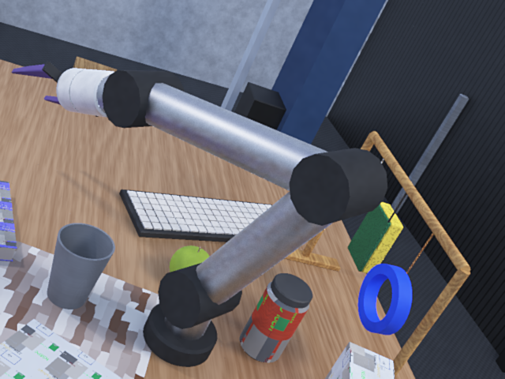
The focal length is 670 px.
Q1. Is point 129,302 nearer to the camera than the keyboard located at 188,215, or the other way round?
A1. Point 129,302

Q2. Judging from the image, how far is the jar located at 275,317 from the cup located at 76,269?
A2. 11.9 inches

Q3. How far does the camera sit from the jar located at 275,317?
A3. 40.0 inches

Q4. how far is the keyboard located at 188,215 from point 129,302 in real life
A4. 11.4 inches

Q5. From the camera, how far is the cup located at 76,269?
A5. 36.9 inches

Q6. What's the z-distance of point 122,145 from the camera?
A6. 57.5 inches

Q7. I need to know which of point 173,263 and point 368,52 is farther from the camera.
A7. Point 368,52

